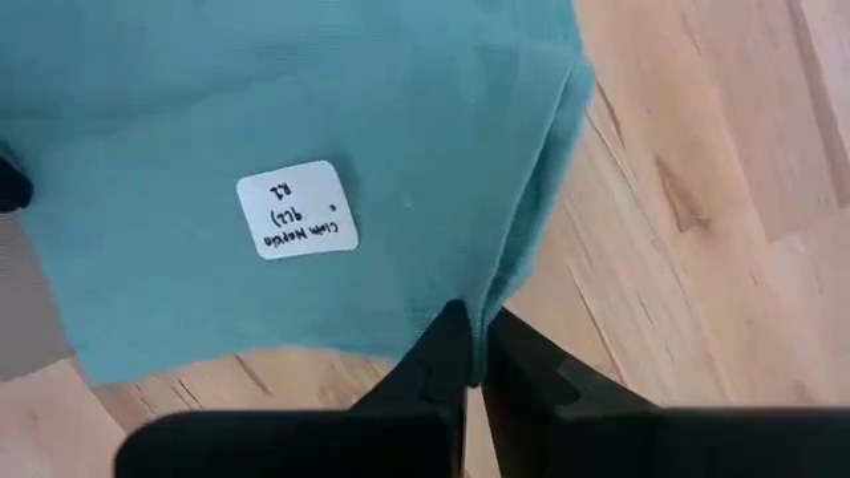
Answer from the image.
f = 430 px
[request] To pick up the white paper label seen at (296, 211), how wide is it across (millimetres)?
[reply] Approximately 42mm.
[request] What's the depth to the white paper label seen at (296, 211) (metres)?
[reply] Approximately 0.175m.
